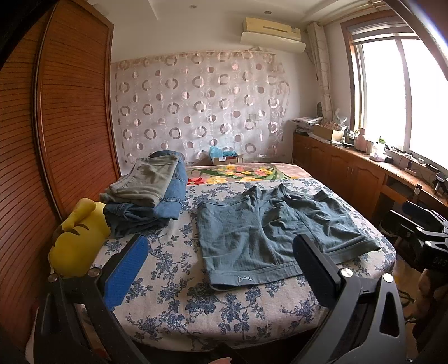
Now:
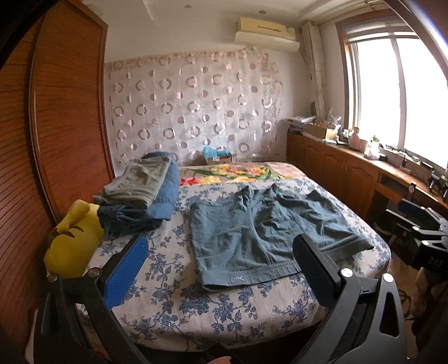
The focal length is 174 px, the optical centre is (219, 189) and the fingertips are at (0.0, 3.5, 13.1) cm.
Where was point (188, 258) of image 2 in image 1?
[196, 257]
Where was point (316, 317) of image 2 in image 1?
[322, 318]
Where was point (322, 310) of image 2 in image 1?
[325, 311]
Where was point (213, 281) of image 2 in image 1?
[221, 281]
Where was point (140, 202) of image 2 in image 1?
[147, 201]
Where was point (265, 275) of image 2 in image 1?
[273, 275]
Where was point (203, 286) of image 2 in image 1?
[211, 286]
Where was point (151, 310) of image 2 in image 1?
[157, 310]
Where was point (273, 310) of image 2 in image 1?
[281, 310]
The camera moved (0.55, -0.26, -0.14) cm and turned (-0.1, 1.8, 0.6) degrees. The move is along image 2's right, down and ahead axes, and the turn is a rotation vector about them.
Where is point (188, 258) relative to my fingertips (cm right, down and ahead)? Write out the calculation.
In image 1: (196, 257)
Lens distortion: small
Corrected for the turn = (196, 257) rotated by (0.1, -1.8, -0.6) degrees = (191, 257)
Disparity in x = 191 - 188 = 3 px, too small to triangulate
Estimated depth ~ 31.1 cm
Right of the camera ~ -5.9 cm
Down from the camera ~ 13.0 cm
Offset = (right, down, depth) - fingertips = (-5.9, 13.0, 31.1) - (0.0, 3.5, 13.1) = (-5.9, 9.5, 18.0) cm
Between the fingers? no
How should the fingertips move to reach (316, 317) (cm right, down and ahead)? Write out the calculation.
In image 1: (322, 318)
Lens distortion: too large to triangulate
Estimated depth ~ 17.5 cm
Right of the camera ~ 14.5 cm
Down from the camera ~ 19.1 cm
Offset = (right, down, depth) - fingertips = (14.5, 19.1, 17.5) - (0.0, 3.5, 13.1) = (14.5, 15.6, 4.4) cm
Between the fingers? no
